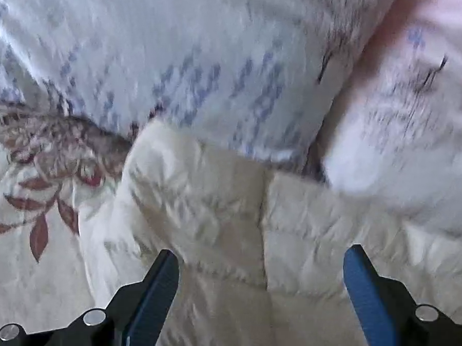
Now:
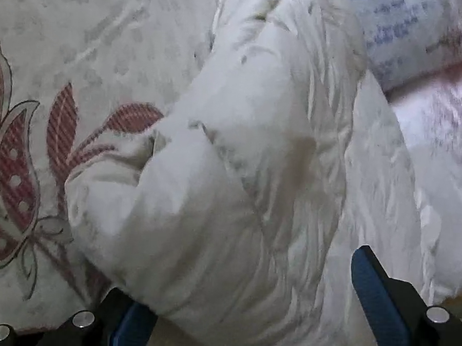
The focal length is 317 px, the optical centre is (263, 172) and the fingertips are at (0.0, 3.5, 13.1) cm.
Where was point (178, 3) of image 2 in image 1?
[50, 309]
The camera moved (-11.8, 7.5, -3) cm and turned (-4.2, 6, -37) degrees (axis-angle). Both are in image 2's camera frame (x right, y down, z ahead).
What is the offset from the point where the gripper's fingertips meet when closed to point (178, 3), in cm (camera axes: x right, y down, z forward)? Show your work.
Match in image 1: (50, 309)
Lens distortion: too large to triangulate
Estimated depth ~ 16.6 cm
Right of the camera ~ -5.1 cm
Down from the camera ~ -10.2 cm
From the fingertips = (right, down, depth) - fingertips = (-5.1, -10.2, 16.6) - (0.0, 3.5, 13.1) = (-5.1, -13.7, 3.5) cm
Would closing now pinch that exact spot? no
